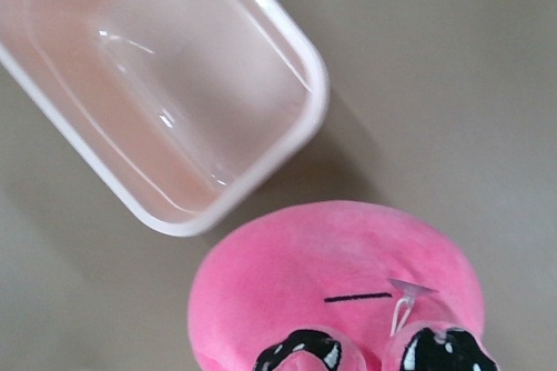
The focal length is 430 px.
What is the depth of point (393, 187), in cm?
52.0
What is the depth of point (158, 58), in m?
0.528
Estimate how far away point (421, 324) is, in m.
0.192
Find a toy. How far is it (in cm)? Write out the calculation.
Location: (350, 294)
Opposite edges: (189, 304), (481, 338)
Apparent size = sqrt((481 - 189)**2 + (338 - 304)**2) = 294 px
Physical size ~ 15.7 cm
Distance from the camera = focal length * physical size / apparent size = 430 * 15.7 / 294 = 23.0 cm
